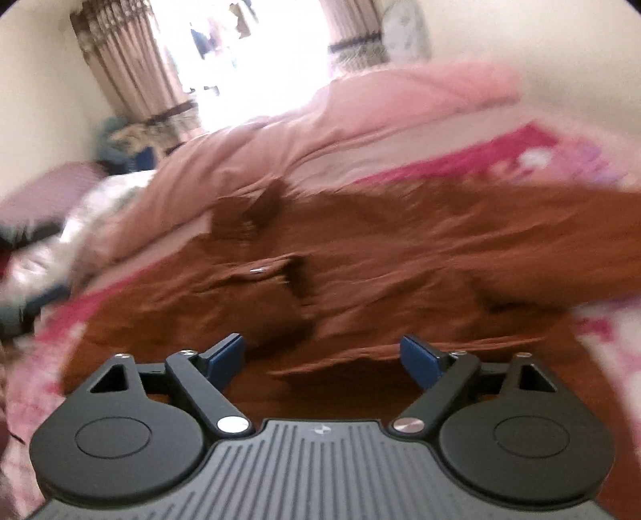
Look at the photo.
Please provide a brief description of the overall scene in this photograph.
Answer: A rust-brown garment with a collar is spread out on a bed covered in pink bedding, and a dark grey gripper with blue tips is visible in the foreground. Behind the bed, a bright window is framed by patterned curtains. The image is somewhat blurred.
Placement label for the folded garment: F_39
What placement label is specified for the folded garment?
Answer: The specified placement label is F_39.
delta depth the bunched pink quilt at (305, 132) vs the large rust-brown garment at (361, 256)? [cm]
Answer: 38.6
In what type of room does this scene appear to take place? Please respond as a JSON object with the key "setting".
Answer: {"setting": "bedroom"}
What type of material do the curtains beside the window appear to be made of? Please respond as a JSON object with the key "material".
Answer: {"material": "fabric"}
